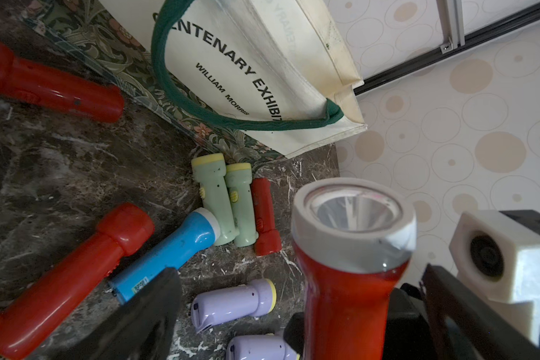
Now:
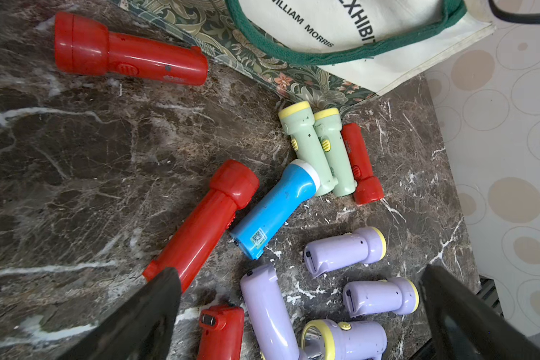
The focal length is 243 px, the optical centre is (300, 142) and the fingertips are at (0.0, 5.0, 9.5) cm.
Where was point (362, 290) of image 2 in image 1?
[245, 345]
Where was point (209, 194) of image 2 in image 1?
[92, 238]
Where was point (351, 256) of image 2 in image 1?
[240, 309]
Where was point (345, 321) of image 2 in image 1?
out of view
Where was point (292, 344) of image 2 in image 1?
out of view
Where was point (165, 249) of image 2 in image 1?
[17, 299]
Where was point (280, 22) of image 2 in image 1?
[204, 87]
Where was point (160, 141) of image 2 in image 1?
[46, 174]
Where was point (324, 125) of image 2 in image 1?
[234, 177]
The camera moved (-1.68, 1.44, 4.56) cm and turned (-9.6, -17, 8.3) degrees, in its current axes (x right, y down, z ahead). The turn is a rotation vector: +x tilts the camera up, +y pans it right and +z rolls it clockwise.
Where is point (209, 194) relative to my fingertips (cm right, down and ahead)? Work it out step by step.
In image 1: (92, 238)
Lens distortion: small
Corrected for the turn = (92, 238) rotated by (9.6, 17, -8.3) degrees = (210, 200)
Shift in y = 200 − 194 = 6 px, too small to triangulate
Depth ≈ 23.9 cm
Right of the camera ≈ -8.9 cm
Down from the camera ≈ 4.8 cm
Offset = (right, down, depth) − fingertips = (-8.9, 4.8, 23.9) − (0.0, 5.0, 9.5) = (-8.9, -0.2, 14.4) cm
If I closed now, would that point be between the fingertips? no
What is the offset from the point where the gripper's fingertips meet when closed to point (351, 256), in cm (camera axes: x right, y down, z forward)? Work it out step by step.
In image 1: (240, 309)
Lens distortion: small, but non-square pixels can throw off triangulation
Depth ≈ 31.7 cm
Right of the camera ≈ 6.8 cm
Down from the camera ≈ 13.9 cm
Offset = (right, down, depth) − fingertips = (6.8, 13.9, 31.7) − (0.0, 5.0, 9.5) = (6.8, 8.9, 22.2) cm
If I closed now, would that point be between the fingertips? no
